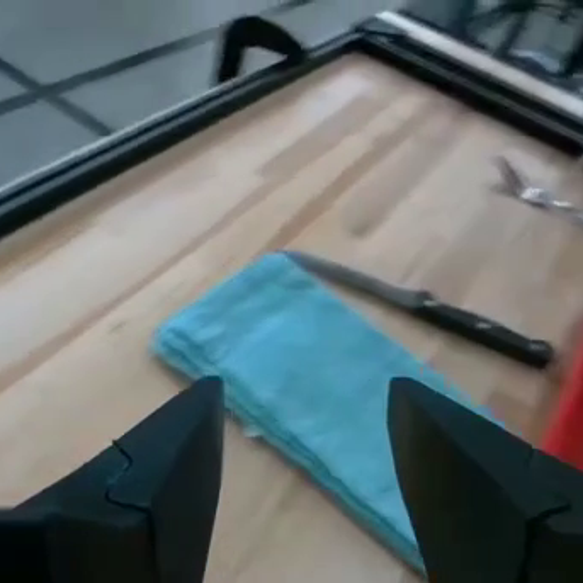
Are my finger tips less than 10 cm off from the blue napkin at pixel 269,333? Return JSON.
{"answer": false}
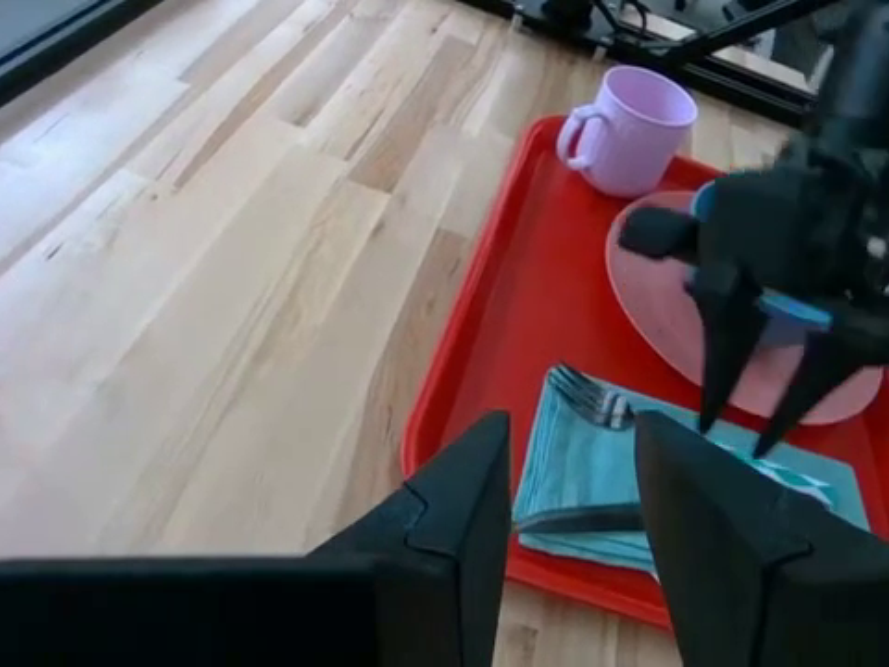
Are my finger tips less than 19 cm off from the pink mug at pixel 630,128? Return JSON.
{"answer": false}
